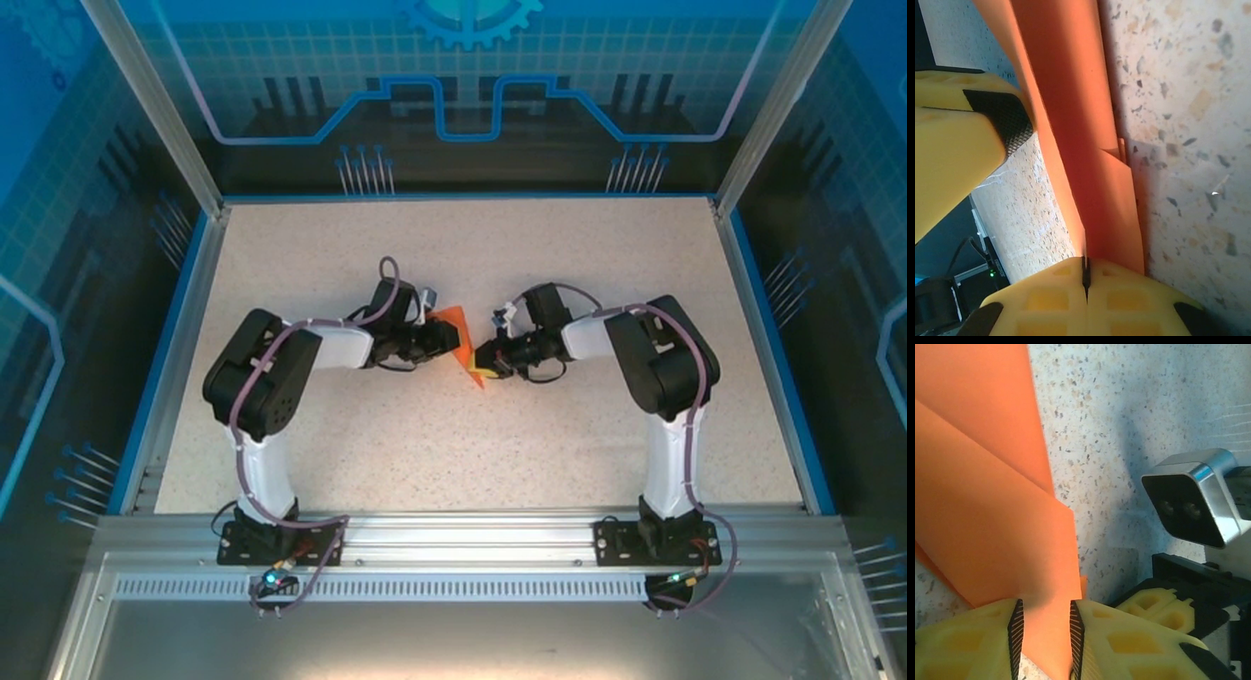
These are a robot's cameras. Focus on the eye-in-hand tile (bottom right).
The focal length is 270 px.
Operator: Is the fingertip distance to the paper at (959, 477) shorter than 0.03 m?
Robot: no
